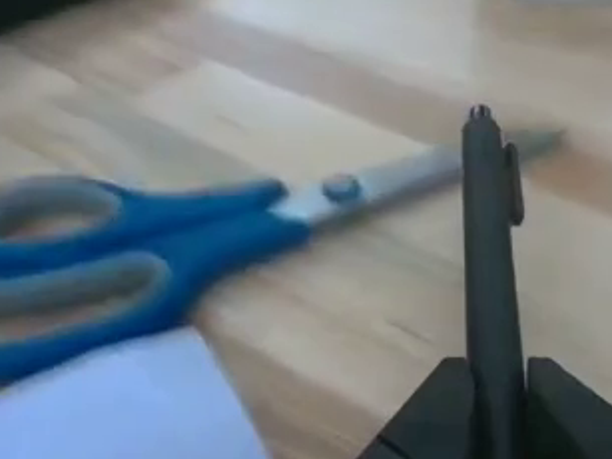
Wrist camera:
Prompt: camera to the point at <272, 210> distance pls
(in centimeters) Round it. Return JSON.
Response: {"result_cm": 19}

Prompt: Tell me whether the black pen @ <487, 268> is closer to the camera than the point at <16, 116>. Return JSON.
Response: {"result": true}

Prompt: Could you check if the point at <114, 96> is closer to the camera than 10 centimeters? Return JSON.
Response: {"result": false}

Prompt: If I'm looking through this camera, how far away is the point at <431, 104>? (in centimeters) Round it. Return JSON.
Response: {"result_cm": 24}

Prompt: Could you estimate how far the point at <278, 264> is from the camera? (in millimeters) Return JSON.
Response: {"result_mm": 181}

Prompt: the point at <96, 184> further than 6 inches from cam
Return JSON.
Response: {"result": true}

